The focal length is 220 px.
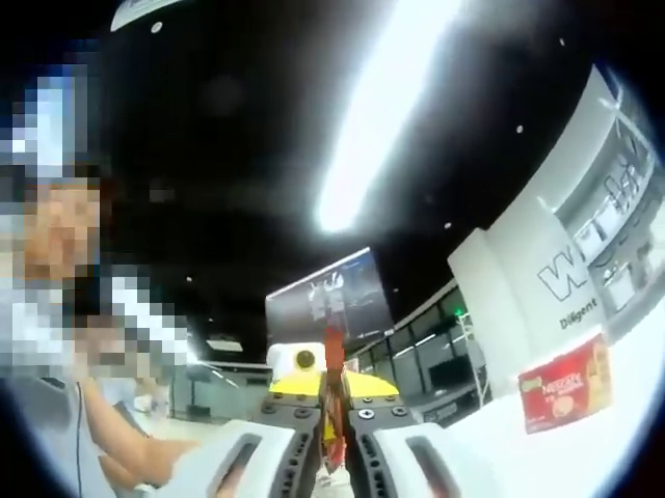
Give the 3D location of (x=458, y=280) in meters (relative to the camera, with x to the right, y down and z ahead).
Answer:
(1.711, 0.165, 2.661)

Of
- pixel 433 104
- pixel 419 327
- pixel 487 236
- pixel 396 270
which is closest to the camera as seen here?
pixel 433 104

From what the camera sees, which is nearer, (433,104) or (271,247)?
(433,104)

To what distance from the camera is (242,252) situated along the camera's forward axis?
8.240ft

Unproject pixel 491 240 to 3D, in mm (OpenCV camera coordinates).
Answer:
(2095, -377, 2343)

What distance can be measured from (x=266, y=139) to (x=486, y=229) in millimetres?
2884

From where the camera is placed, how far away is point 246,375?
4859 mm

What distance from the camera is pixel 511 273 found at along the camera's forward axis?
202.5cm

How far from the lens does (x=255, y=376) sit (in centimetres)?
491.1

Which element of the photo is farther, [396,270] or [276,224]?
[396,270]

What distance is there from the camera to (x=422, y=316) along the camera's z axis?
412.8 cm

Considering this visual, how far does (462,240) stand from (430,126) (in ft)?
5.629

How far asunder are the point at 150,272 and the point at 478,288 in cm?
461.1

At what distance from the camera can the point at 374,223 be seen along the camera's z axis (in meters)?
2.387

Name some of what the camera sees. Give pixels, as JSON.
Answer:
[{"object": "red box", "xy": [564, 385]}]

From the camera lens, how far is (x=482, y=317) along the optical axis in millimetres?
2209

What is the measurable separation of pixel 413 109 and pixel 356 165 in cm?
72.9

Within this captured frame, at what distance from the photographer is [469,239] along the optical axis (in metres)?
2.536
